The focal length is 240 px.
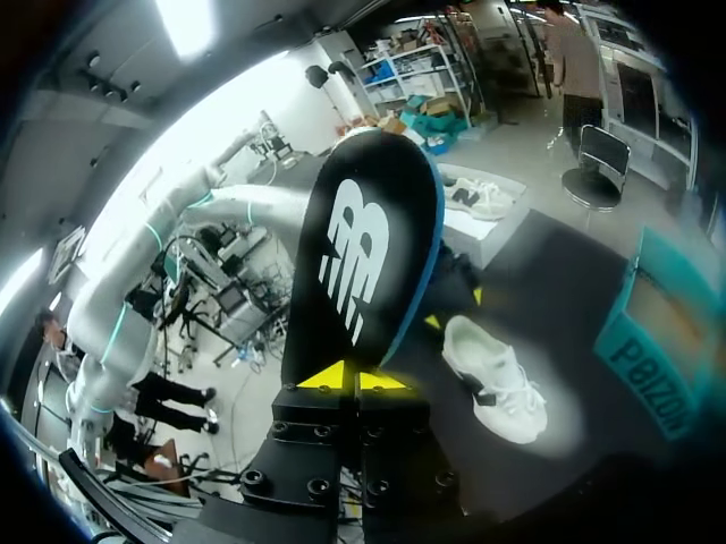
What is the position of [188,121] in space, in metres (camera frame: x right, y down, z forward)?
(-2.771, -2.543, 2.639)

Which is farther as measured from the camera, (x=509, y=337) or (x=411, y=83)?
(x=411, y=83)

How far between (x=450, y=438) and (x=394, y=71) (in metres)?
4.547

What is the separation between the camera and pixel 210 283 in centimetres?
191.7

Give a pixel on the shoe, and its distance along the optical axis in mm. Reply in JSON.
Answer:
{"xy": [492, 379], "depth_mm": 309}

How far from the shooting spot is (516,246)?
0.546 meters

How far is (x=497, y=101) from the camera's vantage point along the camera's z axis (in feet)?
8.442

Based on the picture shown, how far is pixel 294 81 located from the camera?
3.301 meters

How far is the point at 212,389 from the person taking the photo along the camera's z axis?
5.998 feet

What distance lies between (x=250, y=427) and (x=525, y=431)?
5.903 feet

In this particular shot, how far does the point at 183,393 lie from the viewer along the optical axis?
57.10 inches

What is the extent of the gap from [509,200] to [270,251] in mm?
2807

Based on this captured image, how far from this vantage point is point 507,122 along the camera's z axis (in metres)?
2.490

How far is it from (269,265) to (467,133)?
312.6 centimetres

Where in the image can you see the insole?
(363, 256)

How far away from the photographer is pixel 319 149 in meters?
4.438

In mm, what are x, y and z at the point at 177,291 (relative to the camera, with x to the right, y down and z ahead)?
(-1545, 149, 1661)

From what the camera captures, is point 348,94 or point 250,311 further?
point 348,94

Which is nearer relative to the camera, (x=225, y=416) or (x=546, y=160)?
(x=225, y=416)
